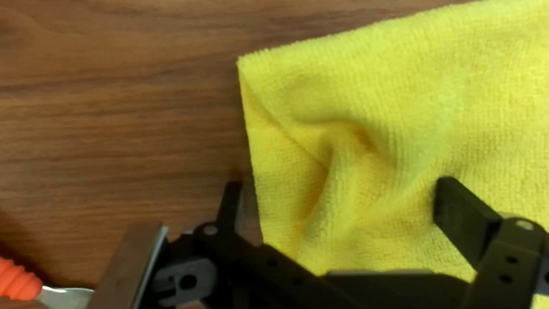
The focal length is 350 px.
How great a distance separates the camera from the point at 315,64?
135 millimetres

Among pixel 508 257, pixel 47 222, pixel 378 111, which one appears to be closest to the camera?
pixel 508 257

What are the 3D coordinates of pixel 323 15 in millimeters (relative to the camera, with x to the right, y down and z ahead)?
(20, -56, 142)

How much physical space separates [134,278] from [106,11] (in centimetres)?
10.7

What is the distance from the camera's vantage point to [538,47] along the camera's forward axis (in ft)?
0.454

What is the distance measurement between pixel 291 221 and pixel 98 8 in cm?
11.9

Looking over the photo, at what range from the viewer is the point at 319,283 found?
8.2 centimetres

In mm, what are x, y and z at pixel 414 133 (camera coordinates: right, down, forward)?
(56, -9, 141)

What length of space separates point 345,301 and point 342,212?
0.078 m

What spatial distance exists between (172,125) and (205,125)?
0.046 ft

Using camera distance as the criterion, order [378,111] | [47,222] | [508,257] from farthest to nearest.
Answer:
1. [47,222]
2. [378,111]
3. [508,257]

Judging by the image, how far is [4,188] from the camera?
16.0 cm

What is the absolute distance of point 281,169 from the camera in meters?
0.153

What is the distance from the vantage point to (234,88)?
5.84 inches

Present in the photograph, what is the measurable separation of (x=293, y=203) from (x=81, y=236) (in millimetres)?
99

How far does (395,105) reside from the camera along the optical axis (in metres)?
0.138

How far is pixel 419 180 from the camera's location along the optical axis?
15.2cm

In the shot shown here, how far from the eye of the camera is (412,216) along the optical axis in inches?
6.16

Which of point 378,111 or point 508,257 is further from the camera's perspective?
point 378,111

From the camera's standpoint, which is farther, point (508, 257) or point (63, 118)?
point (63, 118)

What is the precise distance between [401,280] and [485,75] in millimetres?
97

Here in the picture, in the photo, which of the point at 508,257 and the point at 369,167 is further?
the point at 369,167

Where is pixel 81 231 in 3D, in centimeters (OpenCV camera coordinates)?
(-8.9, 3.6, 16.5)
